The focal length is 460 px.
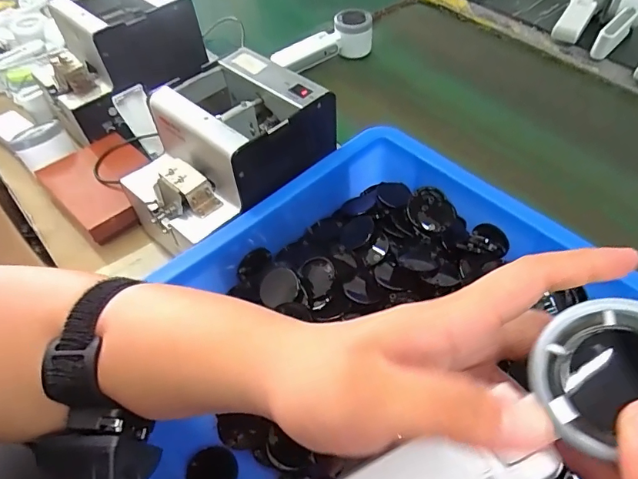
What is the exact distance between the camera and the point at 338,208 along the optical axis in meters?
0.50

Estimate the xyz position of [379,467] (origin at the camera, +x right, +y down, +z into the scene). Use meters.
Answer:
(0.028, 0.104, 0.206)

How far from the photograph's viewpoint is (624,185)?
1.913ft

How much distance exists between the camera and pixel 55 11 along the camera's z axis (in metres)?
0.56

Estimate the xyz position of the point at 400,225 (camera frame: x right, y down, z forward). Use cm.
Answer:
(8.2, -1.4, 45.6)

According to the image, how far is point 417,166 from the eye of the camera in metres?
0.48

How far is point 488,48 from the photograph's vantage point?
77.0 centimetres

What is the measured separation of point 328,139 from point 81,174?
0.32 m

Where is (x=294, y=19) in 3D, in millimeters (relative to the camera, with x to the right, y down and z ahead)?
(-61, -555, 1187)

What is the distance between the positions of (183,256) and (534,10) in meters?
0.80

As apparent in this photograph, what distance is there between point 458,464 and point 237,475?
0.698ft

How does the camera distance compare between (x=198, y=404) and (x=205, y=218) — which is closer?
(x=198, y=404)

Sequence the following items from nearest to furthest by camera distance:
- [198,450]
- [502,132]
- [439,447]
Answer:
[439,447], [198,450], [502,132]

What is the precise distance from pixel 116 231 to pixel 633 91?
74.3cm

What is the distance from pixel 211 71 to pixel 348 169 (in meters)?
0.17

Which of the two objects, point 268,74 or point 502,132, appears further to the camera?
point 502,132

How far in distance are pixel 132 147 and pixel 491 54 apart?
1.900 feet

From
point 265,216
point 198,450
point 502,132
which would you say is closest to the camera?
point 198,450

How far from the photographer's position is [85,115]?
1.817 ft

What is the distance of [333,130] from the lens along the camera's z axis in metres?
0.46

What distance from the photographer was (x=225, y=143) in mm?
411

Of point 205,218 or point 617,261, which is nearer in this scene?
point 617,261

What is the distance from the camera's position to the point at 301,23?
1.14m
